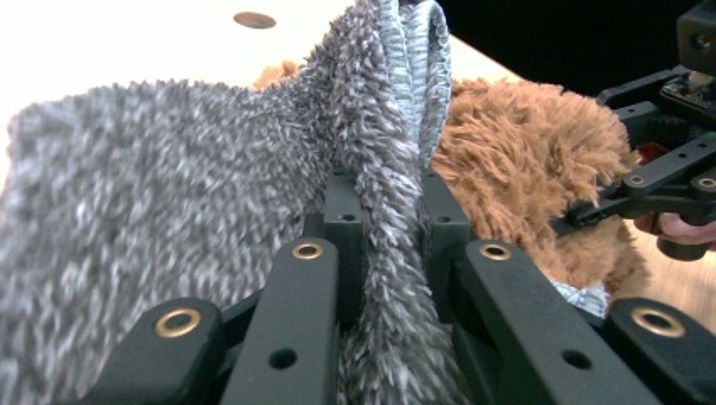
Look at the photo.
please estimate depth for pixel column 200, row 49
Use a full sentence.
In camera coordinates, pixel column 200, row 49 has a depth of 35.0 centimeters.
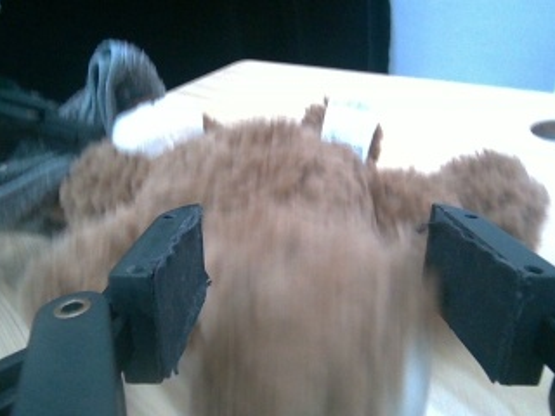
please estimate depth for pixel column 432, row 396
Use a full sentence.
In camera coordinates, pixel column 432, row 396 has a depth of 18.3 centimeters.
